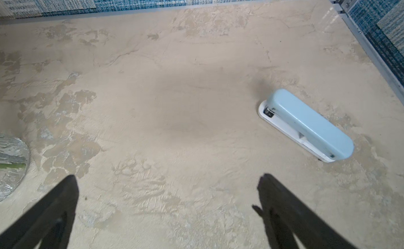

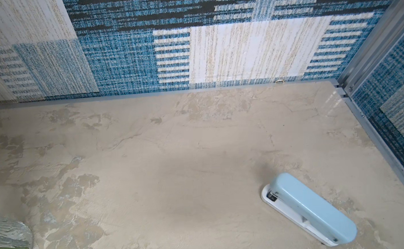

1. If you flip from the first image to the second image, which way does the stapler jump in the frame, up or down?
down
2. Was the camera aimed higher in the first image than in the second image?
no
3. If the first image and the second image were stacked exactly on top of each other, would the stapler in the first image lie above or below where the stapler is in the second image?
above
